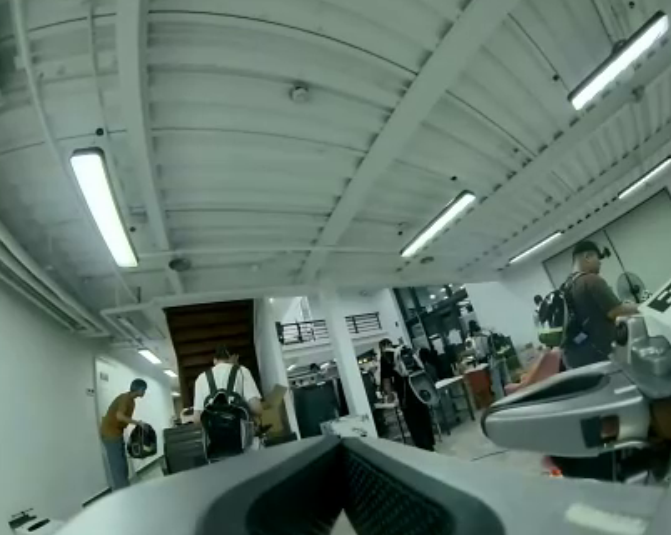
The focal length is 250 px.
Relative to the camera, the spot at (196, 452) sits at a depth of 6.6 ft.
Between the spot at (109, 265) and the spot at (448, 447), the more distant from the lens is the spot at (448, 447).
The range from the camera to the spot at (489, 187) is 8.8 ft.
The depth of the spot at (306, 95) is 4.7 ft.
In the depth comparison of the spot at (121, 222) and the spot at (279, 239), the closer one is the spot at (121, 222).
